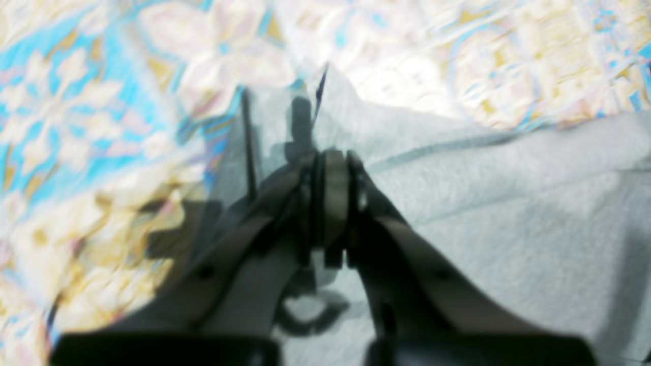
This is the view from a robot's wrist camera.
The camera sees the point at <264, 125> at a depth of 16.0 cm.
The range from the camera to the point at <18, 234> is 12.9 cm.
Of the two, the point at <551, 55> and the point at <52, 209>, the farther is the point at <551, 55>.
